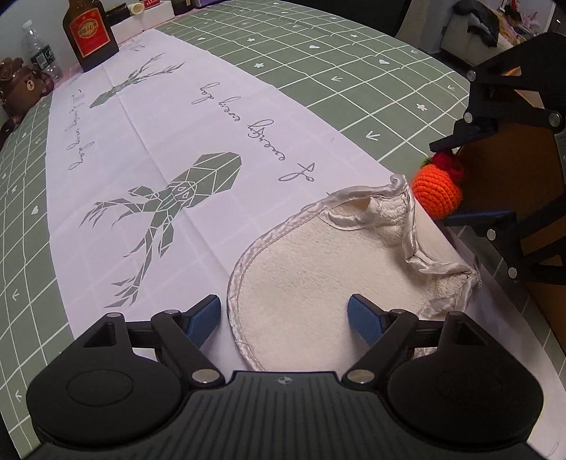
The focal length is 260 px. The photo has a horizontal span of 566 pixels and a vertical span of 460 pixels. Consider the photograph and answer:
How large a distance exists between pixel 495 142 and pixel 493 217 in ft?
0.175

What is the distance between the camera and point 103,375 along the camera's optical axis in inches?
1.95

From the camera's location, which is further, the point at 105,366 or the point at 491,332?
the point at 491,332

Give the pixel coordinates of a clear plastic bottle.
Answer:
(35, 49)

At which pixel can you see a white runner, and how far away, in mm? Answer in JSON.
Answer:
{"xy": [159, 159], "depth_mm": 215}

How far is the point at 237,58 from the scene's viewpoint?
29.8 centimetres

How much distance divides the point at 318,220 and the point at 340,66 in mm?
234

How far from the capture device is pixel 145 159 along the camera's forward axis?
0.216 meters

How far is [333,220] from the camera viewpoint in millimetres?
174

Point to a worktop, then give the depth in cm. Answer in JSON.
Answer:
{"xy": [318, 71], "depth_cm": 27.4}

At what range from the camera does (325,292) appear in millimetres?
158

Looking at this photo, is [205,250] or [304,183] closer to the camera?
[205,250]

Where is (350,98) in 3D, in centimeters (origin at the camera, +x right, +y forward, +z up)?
(6.9, 24.7, 14.5)

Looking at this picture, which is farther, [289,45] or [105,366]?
[289,45]

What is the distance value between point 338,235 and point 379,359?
113mm

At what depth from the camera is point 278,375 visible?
0.198 feet

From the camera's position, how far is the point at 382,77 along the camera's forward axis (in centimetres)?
26.9

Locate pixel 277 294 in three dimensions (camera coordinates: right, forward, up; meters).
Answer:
(-0.004, 0.156, -0.034)

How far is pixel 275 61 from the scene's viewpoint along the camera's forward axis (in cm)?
28.8
